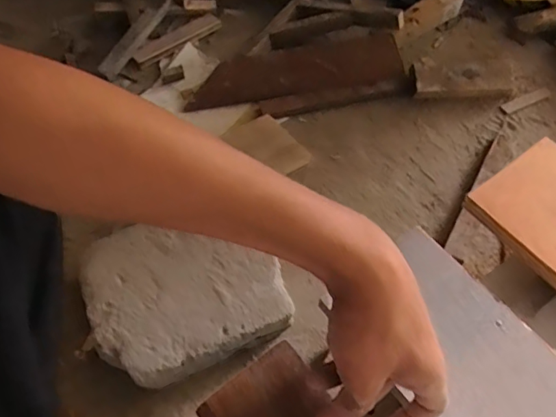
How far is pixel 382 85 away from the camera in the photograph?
2.780 feet

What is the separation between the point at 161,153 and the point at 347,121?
0.640 metres

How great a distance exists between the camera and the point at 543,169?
0.462m

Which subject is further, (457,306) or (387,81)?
(387,81)

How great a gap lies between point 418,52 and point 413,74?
0.390ft

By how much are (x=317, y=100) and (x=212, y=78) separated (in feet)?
0.614

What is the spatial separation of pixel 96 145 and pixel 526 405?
0.332m

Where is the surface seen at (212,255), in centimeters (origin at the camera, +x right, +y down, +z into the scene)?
(-8.4, 6.1, 64.8)

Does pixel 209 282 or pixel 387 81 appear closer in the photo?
pixel 209 282

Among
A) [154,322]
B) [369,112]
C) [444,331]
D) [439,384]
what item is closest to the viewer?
[439,384]

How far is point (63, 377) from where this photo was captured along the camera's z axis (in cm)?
63.9

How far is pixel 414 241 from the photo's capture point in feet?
1.389

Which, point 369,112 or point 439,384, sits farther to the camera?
point 369,112

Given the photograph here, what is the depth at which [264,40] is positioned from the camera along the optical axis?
901 millimetres

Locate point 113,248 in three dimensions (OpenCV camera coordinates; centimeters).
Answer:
(-21.4, 5.2, 65.2)

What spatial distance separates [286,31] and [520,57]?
1.380 ft

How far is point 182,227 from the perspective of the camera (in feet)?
0.864

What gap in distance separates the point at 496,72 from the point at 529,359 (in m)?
0.613

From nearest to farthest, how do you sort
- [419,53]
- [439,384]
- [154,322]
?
1. [439,384]
2. [154,322]
3. [419,53]

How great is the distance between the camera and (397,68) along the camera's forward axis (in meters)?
0.847

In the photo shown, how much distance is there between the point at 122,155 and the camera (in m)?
0.236

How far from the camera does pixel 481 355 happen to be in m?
0.374

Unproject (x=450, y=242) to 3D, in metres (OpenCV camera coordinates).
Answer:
(0.241, 0.048, 0.701)
